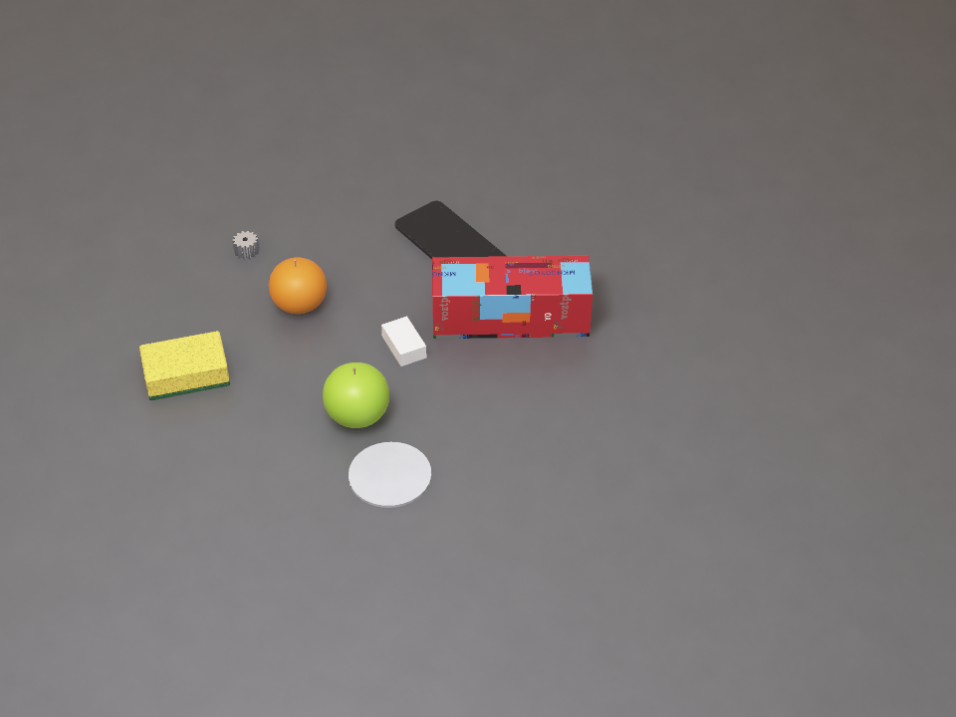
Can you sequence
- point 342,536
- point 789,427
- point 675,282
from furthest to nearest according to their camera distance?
1. point 675,282
2. point 789,427
3. point 342,536

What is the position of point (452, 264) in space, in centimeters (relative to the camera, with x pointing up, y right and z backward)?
(11.7, -3.2, -195.0)

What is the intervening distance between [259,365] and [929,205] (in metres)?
0.94

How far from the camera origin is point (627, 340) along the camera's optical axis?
1963 mm

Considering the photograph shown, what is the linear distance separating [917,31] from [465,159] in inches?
30.27

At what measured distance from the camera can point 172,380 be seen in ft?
6.15

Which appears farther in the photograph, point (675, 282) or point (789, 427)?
point (675, 282)

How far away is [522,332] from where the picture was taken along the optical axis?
6.422 ft

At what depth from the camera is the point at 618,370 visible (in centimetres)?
192.6

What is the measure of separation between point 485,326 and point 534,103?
494 millimetres

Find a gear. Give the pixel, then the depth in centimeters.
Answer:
[246, 245], 205.3 centimeters

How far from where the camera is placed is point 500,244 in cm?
208.7

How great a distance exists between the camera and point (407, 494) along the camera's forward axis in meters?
1.78

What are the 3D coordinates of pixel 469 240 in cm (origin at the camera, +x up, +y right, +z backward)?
(15.6, -1.1, -208.0)

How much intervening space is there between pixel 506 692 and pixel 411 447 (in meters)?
0.34

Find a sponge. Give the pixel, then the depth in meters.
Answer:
(184, 365), 1.880 meters

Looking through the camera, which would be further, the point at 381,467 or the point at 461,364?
the point at 461,364

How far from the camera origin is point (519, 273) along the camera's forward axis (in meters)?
1.94

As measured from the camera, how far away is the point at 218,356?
1.89 metres
